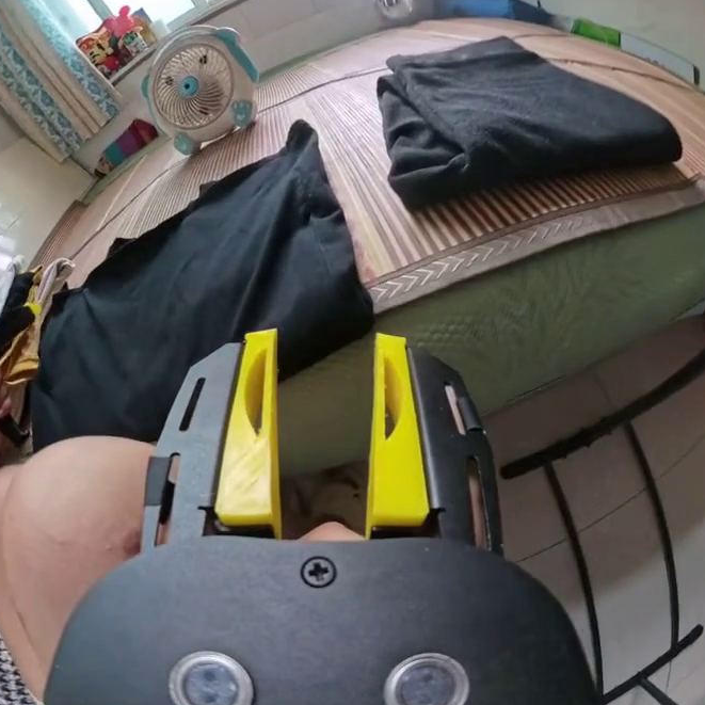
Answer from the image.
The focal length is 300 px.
> The surface at [73, 314] is how far from the camera? (in metres)
Somewhere near 0.477 m.
> Which one is more distant from the lens: the surface at [226, 132] or the surface at [95, 390]?
The surface at [226, 132] is the farther one.
> The surface at [332, 211]: more than 0.2 m from the lens or not? Write 1 for yes and 0 for no.
1
> Need depth of the surface at [163, 191] from the camera. (in metres)
Looks like 0.655 m.
> how far away is the surface at [259, 578] from the camera in this shot
(in metres)
It's roughly 0.043 m from the lens.
